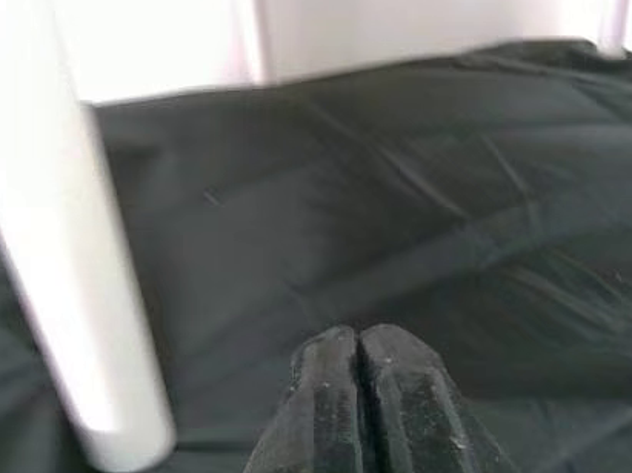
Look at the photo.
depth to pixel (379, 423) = 71 mm.
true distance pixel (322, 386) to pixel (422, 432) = 14 mm.
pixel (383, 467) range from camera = 66 mm.
